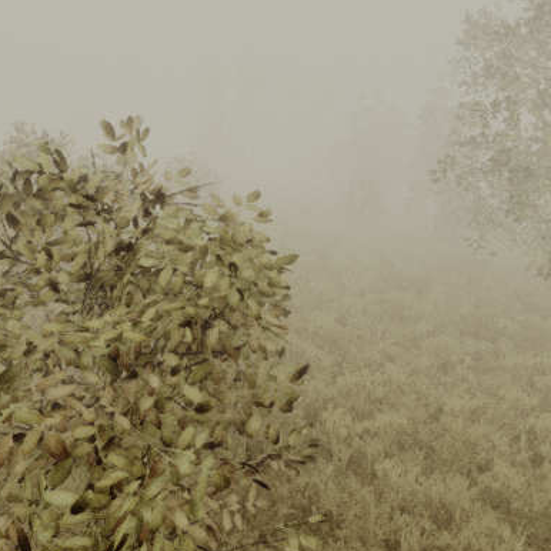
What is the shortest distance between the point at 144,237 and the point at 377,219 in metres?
20.7

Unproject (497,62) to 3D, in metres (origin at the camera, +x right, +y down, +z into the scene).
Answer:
(4.96, -4.79, 9.62)

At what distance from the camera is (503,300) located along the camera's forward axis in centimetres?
1104

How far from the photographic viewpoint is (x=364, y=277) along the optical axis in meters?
13.3

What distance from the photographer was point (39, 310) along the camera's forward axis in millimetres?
8842

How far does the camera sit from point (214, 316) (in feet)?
13.2

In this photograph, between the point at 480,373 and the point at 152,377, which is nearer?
the point at 152,377

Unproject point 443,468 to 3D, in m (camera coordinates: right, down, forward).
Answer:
(2.00, 2.25, 5.80)

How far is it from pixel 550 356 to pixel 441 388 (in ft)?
7.31

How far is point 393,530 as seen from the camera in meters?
4.80

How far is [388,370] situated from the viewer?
24.8 ft

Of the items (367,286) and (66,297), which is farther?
(367,286)

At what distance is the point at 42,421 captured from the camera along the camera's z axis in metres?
2.22

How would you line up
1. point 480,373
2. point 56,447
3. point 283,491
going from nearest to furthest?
point 56,447
point 283,491
point 480,373

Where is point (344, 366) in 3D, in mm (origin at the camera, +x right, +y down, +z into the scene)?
(1149, 1440, 7835)

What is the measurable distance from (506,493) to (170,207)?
4.98m

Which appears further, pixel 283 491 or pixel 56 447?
pixel 283 491

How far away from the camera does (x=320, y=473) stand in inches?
222

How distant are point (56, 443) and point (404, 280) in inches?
464

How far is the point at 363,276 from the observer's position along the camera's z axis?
13.4 m

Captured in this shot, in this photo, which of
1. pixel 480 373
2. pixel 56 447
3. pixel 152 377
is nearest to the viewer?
pixel 56 447
